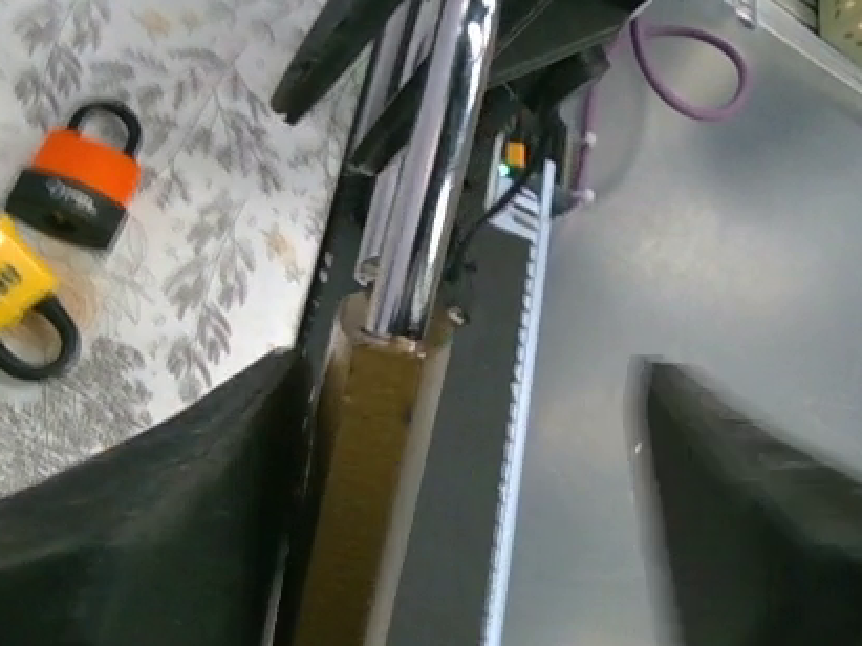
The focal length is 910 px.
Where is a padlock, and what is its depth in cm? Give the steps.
Location: (74, 187)
Edge pixels: (40, 146), (133, 193)
Size in pixels = √((133 - 40)² + (193 - 146)²) = 104 px
Actual size ≈ 4.2 cm
Distance from the camera = focal length × actual size / size in pixels = 910 × 4.2 / 104 = 36.8 cm
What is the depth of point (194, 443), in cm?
10.1
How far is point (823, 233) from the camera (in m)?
0.709
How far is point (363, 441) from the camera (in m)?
0.110
